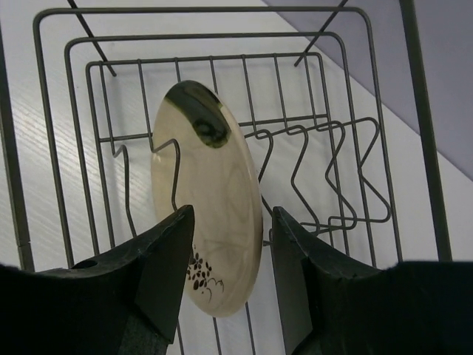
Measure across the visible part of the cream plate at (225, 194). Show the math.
Actual span: about 13.7 cm
Opposite edges: (187, 81), (237, 309)
Span in pixels = sqrt((237 - 187)^2 + (309 - 81)^2) = 233 px
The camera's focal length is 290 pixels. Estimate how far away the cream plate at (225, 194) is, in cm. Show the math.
Depth = focal length * actual span / span in pixels = 290 * 13.7 / 233 = 17.1 cm
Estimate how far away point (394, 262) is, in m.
0.314
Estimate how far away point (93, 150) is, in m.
0.243
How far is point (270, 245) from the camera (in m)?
0.278
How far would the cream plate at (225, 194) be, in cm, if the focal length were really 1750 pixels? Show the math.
Depth = focal length * actual span / span in pixels = 1750 * 13.7 / 233 = 102.9 cm
